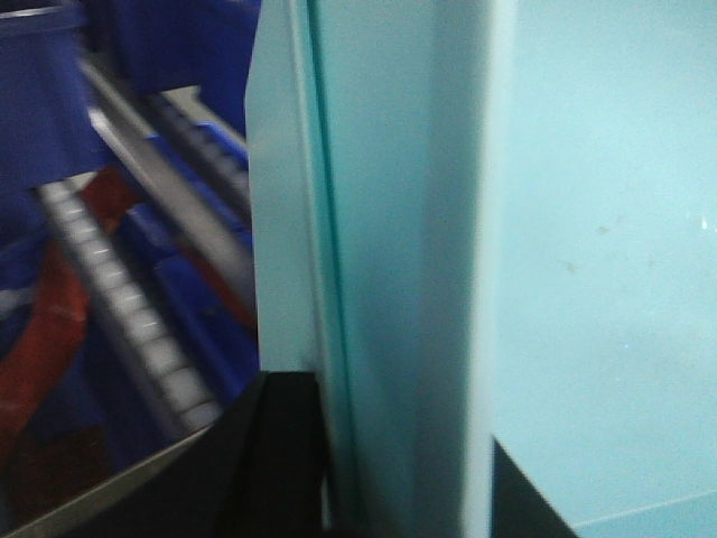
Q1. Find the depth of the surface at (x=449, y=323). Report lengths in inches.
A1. ~2.5 in

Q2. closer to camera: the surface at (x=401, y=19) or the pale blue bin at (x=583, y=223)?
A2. the surface at (x=401, y=19)

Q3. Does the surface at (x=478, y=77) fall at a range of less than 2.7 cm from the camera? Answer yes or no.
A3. no

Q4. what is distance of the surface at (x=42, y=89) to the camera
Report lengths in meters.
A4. ~0.518 m

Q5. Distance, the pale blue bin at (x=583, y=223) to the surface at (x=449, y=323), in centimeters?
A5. ~12.6 cm

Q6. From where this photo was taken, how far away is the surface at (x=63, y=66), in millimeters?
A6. ~517 mm

